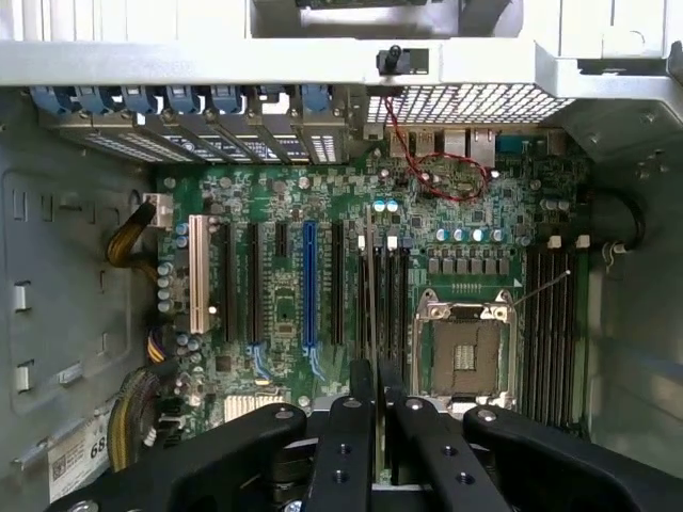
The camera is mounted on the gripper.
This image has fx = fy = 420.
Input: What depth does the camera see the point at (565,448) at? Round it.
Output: The point at (565,448) sits about 9 cm away.
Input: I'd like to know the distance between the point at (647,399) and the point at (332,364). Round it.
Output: Somewhere around 20 cm.
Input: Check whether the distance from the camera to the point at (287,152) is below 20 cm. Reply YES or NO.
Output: NO
